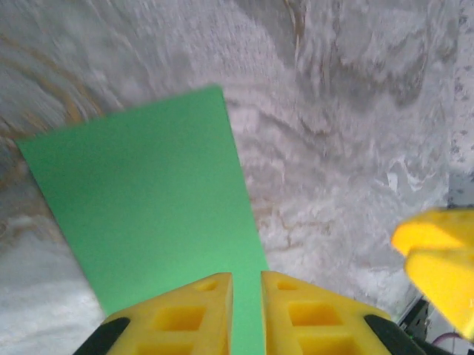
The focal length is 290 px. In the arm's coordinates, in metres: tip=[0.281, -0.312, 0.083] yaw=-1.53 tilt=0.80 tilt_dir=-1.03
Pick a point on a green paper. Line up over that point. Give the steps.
Green paper: at (142, 185)
Going straight down, the gripper lands at: (151, 238)
Offset right in the image ≈ -0.004 m
Offset up in the image ≈ 0.027 m
Image right, in the arm's axes = (cos(yaw), sin(yaw)) = (cos(-1.53), sin(-1.53)) = (0.041, -0.999)
Image up, in the arm's axes = (-sin(yaw), cos(yaw)) = (0.999, 0.041)
Move = offset right * image right + offset up * image up = -0.004 * (0.041, -0.999) + 0.027 * (0.999, 0.041) = (0.027, 0.005) m
Target = tip + move = (0.281, -0.312) + (0.027, 0.005) = (0.308, -0.307) m
Distance to move = sqrt(0.027^2 + 0.005^2) = 0.027 m
Lined up before moving (within 0.02 m)? 0.027 >= 0.02, so no
